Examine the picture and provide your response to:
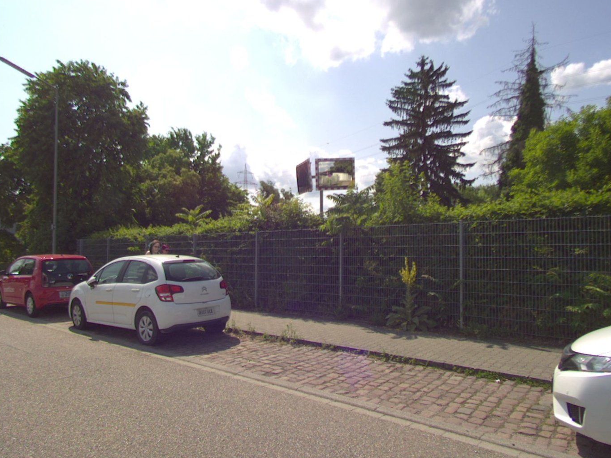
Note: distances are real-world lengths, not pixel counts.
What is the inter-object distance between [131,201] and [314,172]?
621 inches

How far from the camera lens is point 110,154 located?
22.2 meters

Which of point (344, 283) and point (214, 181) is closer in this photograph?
point (344, 283)

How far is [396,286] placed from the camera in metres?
8.99

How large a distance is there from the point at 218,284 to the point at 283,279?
134 inches

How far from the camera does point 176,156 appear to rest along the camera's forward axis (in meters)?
28.2

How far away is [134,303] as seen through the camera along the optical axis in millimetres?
7512

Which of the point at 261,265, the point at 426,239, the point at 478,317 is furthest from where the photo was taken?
the point at 261,265

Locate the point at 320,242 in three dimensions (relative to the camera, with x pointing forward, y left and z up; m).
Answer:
(10.47, -0.34, -0.31)

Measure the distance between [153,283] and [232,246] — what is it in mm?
4921

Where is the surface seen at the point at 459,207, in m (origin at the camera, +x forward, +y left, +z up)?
(8.83, -2.92, 0.40)

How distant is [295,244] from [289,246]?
16cm

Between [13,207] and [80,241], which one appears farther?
[13,207]

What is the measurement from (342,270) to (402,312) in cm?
175

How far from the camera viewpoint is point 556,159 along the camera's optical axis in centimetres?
2046

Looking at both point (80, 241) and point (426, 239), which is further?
point (80, 241)

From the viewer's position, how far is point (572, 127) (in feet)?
68.3

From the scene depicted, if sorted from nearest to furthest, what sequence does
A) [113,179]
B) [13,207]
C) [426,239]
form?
[426,239] → [113,179] → [13,207]

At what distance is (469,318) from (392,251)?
7.37 ft

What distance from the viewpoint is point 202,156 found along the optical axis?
30.5 m

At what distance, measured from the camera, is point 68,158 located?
2109 cm

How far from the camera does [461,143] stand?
45138mm

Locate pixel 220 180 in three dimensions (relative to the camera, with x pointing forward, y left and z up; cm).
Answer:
(2985, 574, 317)
